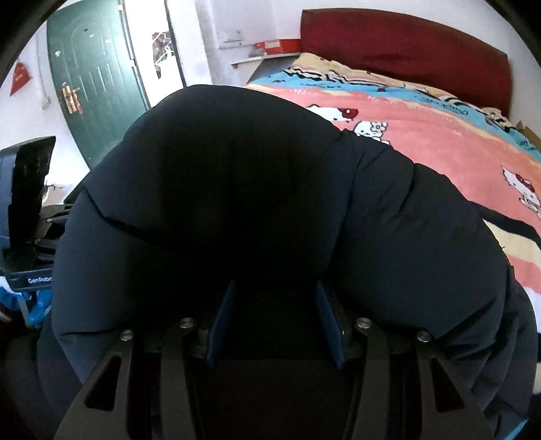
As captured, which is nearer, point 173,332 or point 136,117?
point 173,332

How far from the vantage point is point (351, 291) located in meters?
0.096

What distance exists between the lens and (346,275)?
10.1 centimetres

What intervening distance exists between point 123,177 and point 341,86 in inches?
36.51

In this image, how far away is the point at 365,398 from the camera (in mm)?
39

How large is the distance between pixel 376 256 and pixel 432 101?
0.961m

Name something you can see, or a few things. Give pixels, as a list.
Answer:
- green door (95,78)

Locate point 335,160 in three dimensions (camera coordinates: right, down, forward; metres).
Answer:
(0.032, -0.039, 0.107)

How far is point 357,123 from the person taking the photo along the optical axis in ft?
1.257

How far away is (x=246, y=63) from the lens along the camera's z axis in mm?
973

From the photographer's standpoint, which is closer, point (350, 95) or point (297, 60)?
point (350, 95)

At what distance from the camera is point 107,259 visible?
71mm

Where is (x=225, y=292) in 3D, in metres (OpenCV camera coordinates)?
(-0.025, 0.030, 0.097)

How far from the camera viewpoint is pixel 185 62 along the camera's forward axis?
35.11 inches

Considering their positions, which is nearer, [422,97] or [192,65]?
[422,97]

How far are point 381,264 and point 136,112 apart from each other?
85.71 inches

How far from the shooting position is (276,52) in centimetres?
97.9

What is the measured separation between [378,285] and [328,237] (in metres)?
0.036
